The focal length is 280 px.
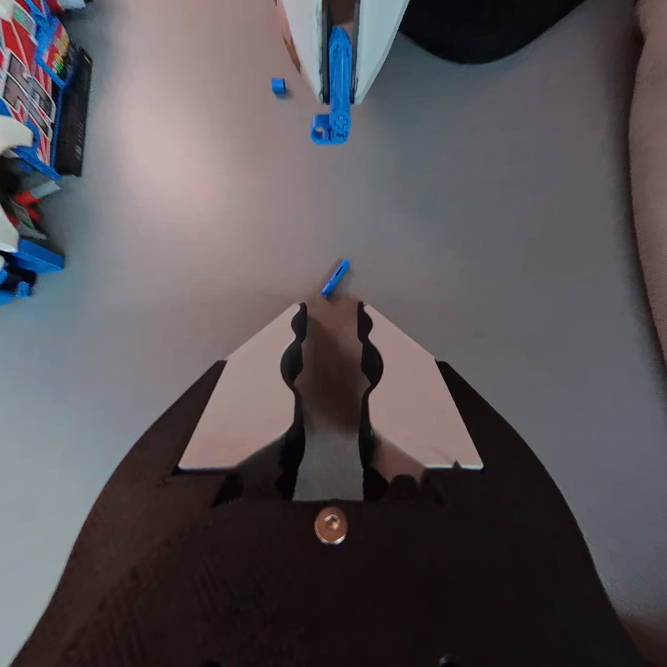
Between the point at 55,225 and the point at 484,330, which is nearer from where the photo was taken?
the point at 484,330

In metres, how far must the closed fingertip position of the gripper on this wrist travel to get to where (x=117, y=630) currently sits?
0.13

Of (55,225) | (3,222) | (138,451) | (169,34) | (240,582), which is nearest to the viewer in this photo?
(240,582)

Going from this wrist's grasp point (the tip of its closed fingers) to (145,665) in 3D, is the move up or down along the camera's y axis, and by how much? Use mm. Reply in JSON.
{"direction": "down", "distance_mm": 58}

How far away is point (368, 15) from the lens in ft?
0.30

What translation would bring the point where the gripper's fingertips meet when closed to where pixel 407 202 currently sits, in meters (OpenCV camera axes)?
(0.045, -0.065, 0.016)

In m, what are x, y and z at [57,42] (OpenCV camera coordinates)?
(-0.175, -0.184, 0.177)

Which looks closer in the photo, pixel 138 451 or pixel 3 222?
pixel 138 451

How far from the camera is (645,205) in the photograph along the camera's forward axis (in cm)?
15.0

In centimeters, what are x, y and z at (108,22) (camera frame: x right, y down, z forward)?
(-16.6, -23.0, 20.7)

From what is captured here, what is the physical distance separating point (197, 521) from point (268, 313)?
0.12 m

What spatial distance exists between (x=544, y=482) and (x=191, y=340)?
160 millimetres

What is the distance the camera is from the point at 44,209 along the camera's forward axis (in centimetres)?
17.7

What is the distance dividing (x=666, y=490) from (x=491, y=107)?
230 mm

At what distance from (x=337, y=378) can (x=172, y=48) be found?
0.26 meters

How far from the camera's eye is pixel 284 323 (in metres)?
0.11

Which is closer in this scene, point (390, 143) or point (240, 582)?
point (240, 582)

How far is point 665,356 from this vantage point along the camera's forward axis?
139 mm

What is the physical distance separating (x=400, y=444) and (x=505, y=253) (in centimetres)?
14.2

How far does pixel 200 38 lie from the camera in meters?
0.20

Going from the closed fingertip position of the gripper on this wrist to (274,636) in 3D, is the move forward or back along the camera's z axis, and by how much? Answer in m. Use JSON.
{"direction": "back", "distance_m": 0.114}

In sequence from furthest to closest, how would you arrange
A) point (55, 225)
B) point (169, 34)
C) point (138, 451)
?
point (169, 34)
point (55, 225)
point (138, 451)

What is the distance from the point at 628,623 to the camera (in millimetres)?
122

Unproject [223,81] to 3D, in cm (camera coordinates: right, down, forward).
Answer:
(-7.6, -17.3, 19.2)

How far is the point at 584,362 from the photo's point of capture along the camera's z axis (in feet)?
0.48

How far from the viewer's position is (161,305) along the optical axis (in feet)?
0.53
